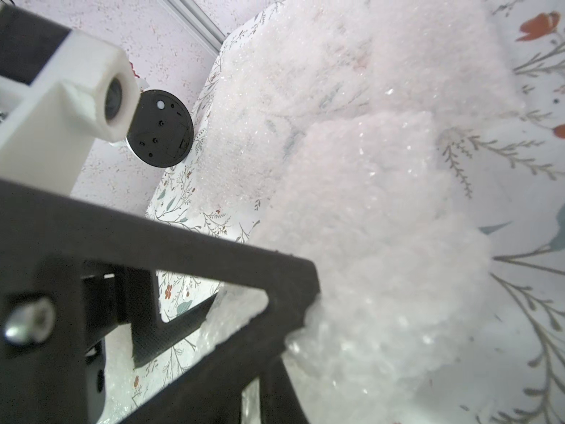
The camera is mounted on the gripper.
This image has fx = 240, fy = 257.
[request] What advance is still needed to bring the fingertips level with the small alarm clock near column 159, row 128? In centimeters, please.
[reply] approx. 36.3 centimeters
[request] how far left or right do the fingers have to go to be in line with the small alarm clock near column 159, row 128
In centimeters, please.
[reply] left: 15.8 centimeters
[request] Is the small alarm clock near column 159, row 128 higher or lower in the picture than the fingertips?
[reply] higher
